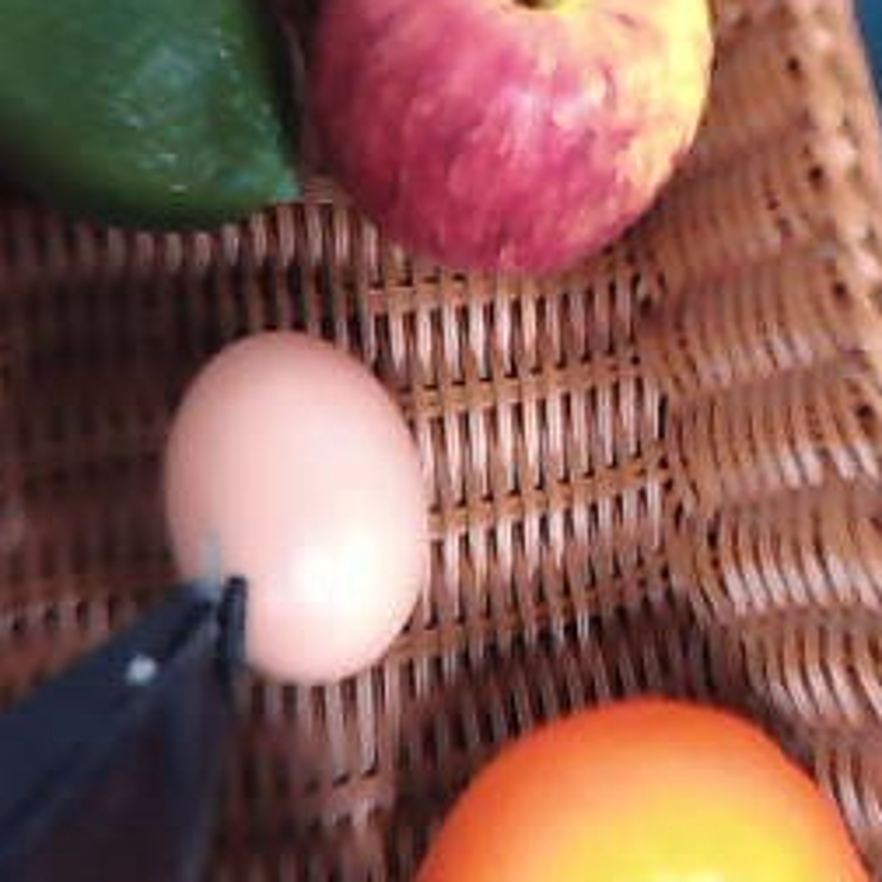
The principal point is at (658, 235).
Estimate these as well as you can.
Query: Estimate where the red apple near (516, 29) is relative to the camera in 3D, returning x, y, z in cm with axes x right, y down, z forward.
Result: (-2.3, -3.3, 25.8)
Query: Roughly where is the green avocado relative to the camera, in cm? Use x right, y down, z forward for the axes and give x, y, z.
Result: (-9.3, -3.1, 25.6)
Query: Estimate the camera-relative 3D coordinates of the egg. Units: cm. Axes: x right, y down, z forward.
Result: (-6.1, 3.8, 26.4)
